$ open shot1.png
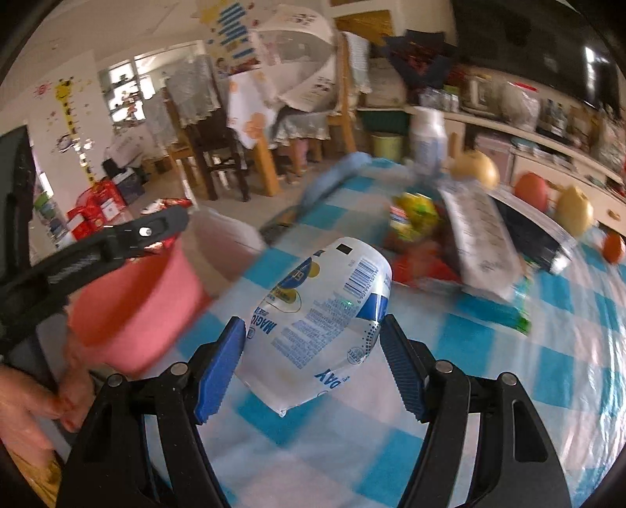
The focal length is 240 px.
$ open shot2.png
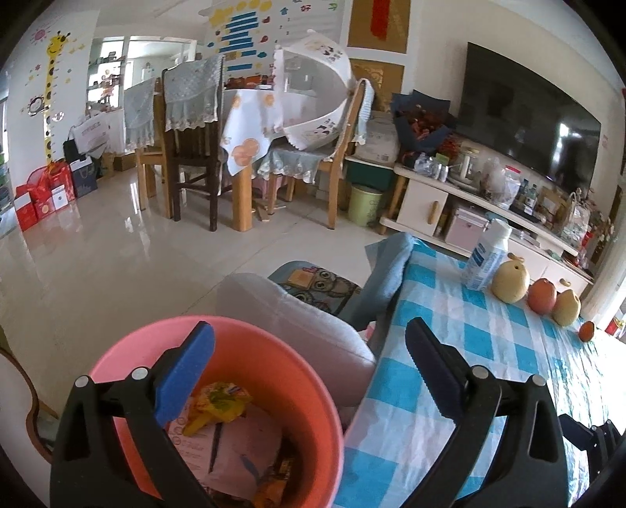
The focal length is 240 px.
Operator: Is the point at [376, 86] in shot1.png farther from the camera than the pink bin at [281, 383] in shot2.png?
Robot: yes
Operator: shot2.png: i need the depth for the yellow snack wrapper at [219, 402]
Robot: 19.9 cm
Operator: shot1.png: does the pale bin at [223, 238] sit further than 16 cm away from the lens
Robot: yes
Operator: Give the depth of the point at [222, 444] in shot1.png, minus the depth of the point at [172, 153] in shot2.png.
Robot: -98.7 cm
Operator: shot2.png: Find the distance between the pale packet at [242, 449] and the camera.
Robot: 19.3 cm
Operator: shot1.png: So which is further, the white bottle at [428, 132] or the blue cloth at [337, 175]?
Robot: the blue cloth
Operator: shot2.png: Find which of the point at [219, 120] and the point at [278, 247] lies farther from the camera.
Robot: the point at [278, 247]
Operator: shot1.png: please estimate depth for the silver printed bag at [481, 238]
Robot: 18.1 cm
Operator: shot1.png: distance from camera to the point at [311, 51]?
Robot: 103.4 cm
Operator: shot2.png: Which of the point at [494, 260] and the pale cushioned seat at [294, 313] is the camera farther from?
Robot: the point at [494, 260]
